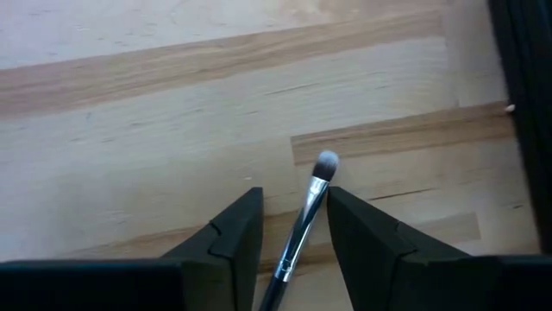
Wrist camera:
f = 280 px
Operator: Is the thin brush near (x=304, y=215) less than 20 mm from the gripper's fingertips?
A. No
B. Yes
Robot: B
